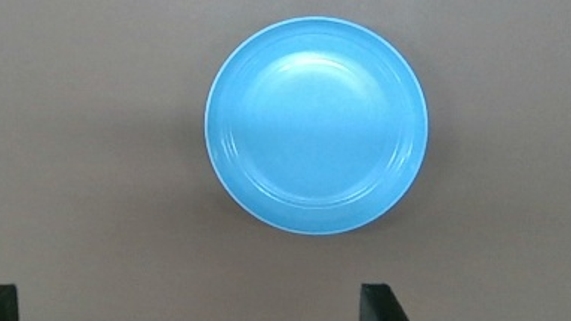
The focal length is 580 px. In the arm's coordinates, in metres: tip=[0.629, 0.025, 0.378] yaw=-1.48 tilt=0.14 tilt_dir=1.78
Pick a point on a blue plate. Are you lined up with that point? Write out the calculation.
Blue plate: at (316, 124)
Going straight down, the gripper lands at: (272, 102)
Error right in the picture ≈ 0.039 m
Error up in the picture ≈ -0.021 m
Picture right, in the arm's axes = (cos(yaw), sin(yaw)) = (cos(-1.48), sin(-1.48)) = (0.091, -0.996)
Picture up, in the arm's axes = (-sin(yaw), cos(yaw)) = (0.996, 0.091)
Move = error right × picture right + error up × picture up = 0.039 × (0.091, -0.996) + (-0.021) × (0.996, 0.091) = (-0.017, -0.041) m
Target = tip + move = (0.629, 0.025) + (-0.017, -0.041) = (0.612, -0.016) m
Distance to move = √((-0.017)² + (-0.041)²) = 0.044 m
Lined up (within 0.02 m)? 0.044 ≥ 0.02, so no
